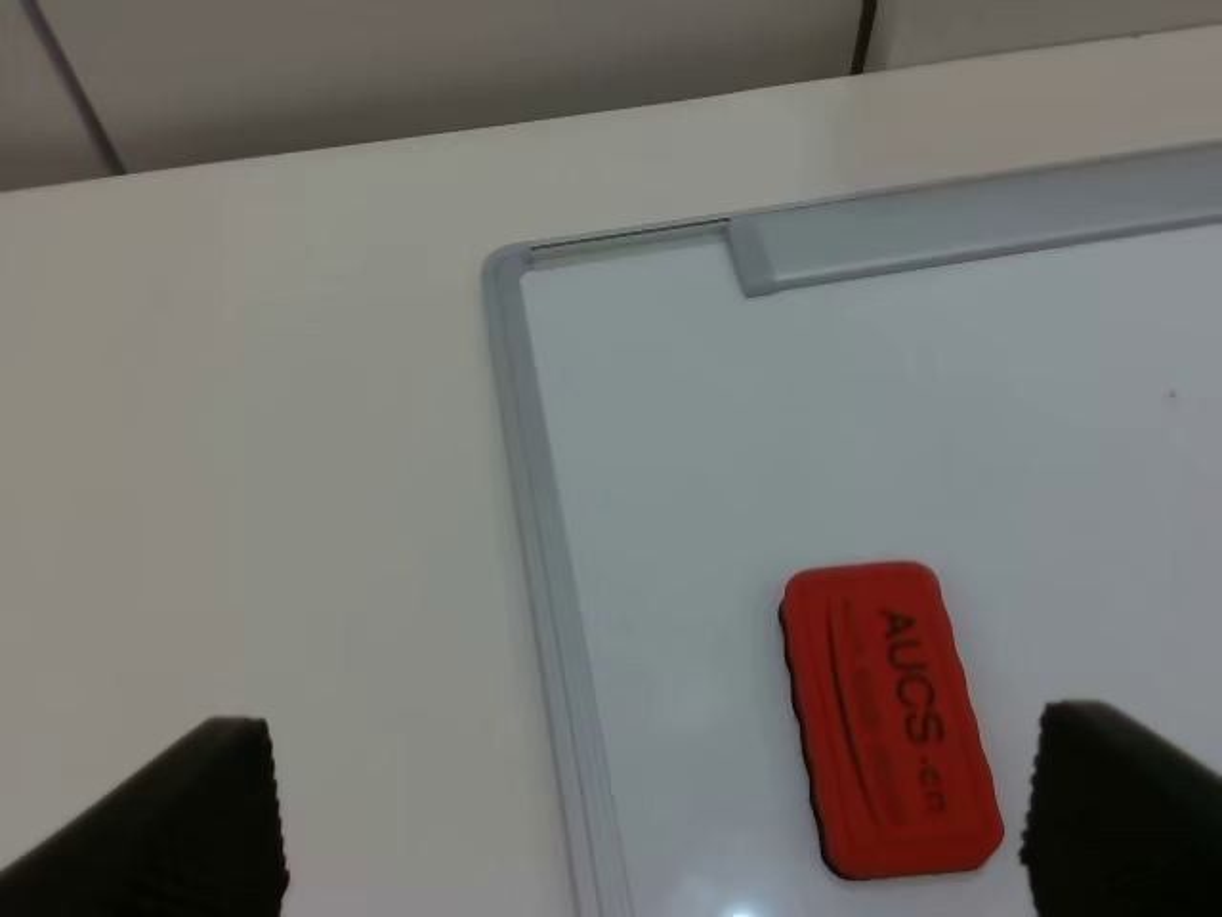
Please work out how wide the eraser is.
2 inches
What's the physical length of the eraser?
4 inches
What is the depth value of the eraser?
15 inches
